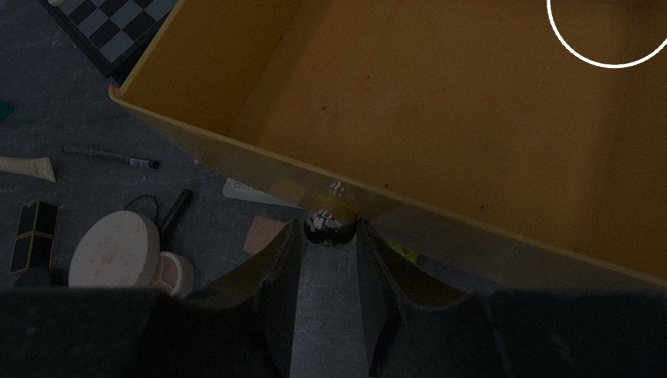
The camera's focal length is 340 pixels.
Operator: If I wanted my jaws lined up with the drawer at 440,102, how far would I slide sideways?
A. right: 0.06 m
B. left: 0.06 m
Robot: A
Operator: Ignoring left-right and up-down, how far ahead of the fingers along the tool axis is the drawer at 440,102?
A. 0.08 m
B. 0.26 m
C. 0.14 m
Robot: A
